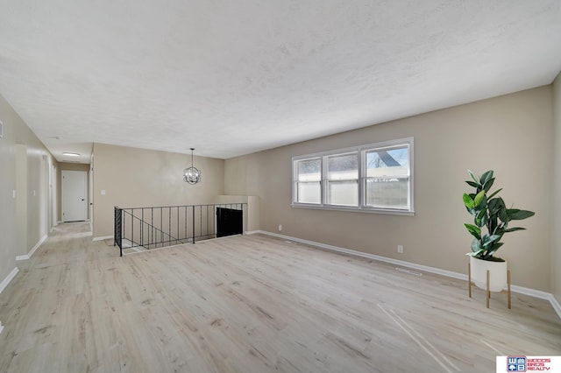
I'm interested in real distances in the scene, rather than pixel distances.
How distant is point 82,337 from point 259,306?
1591mm

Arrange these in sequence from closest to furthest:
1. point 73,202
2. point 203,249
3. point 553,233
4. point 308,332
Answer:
point 308,332 → point 553,233 → point 203,249 → point 73,202

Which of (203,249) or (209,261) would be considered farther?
(203,249)

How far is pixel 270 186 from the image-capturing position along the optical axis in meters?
6.30

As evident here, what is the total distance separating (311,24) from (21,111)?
4.53 m

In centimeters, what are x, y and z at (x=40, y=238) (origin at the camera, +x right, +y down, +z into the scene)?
(-578, 126, 520)

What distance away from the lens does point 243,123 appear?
3953mm

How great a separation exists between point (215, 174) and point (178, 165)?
1358 millimetres

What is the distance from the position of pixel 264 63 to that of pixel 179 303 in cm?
277

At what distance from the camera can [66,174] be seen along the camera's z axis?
8883 mm

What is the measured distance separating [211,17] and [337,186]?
3.86 metres

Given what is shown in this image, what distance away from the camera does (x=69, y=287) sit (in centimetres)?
286

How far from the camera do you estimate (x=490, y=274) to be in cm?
237

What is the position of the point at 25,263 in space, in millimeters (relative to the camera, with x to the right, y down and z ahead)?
(-4423, 1347, 3748)

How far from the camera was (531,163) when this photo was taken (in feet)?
8.66

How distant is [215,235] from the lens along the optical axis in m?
7.94

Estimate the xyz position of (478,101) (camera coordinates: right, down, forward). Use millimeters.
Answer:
(2732, -1181, 2982)

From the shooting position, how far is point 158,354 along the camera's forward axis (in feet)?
5.60

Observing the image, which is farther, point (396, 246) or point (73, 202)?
point (73, 202)

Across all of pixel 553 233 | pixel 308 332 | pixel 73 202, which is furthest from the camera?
pixel 73 202

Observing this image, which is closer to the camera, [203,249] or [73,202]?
[203,249]

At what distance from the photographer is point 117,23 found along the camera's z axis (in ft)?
5.14

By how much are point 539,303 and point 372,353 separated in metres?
2.33
